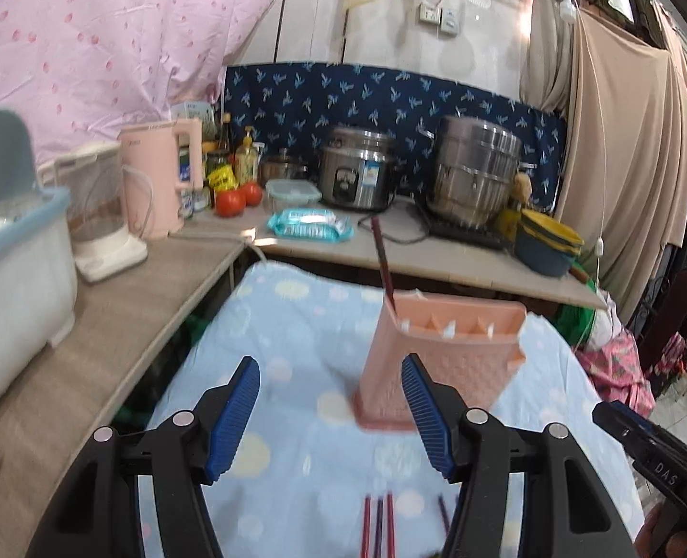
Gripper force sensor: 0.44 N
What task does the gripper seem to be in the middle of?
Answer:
Probably putting chopsticks into a holder
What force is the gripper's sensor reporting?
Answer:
The gripper's force sensor reports 0.44 N.
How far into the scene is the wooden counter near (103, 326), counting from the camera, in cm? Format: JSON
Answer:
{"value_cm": 29.4}
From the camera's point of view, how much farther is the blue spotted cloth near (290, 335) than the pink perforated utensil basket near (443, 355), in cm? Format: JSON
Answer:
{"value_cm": 16.4}
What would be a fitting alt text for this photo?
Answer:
Black grippers with blue pads reach over a polka-dot tablecloth in a home kitchen.
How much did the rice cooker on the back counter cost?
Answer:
The photo can't tell us what the rice cooker cost.
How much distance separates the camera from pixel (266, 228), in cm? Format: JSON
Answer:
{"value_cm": 71.3}
